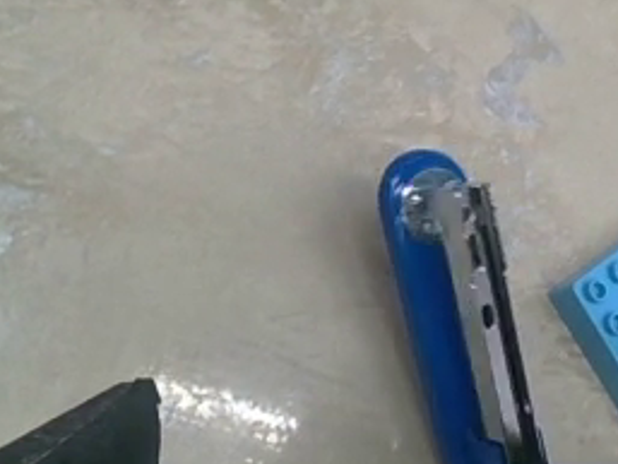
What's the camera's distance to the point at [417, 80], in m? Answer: 0.396 m
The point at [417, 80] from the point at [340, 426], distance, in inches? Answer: 5.8 in
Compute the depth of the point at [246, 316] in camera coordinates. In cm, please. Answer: 35.0 cm
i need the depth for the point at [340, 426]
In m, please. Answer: 0.350 m
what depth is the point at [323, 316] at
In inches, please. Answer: 14.1 in
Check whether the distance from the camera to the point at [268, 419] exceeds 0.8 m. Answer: Nope
